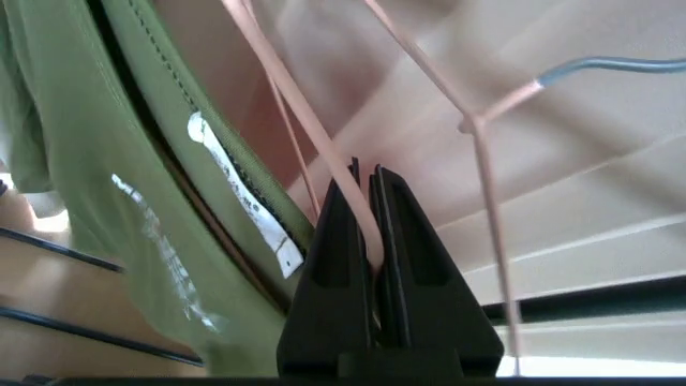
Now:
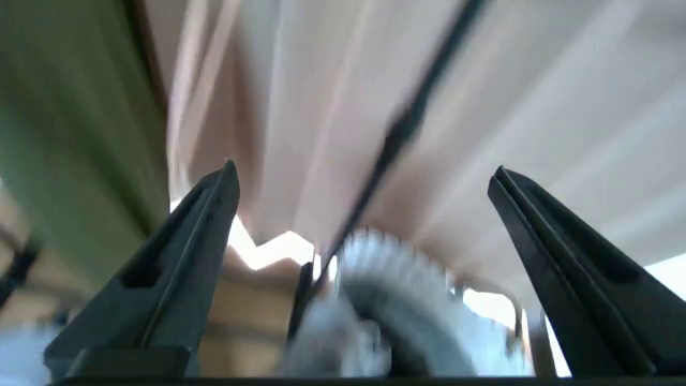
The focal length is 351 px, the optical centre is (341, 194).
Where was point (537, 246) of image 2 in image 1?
on the gripper
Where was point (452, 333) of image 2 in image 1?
out of view
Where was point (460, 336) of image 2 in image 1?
out of view
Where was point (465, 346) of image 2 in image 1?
out of view
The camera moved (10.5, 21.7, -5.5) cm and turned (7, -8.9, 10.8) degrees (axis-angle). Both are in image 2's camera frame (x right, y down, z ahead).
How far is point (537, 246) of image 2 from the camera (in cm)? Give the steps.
Same point in image 1: it moves with the camera, so can't triangulate
Estimated depth ≈ 14.2 cm
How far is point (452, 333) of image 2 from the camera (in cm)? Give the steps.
Same point in image 1: out of view, so can't triangulate
Estimated depth ≈ 83.3 cm
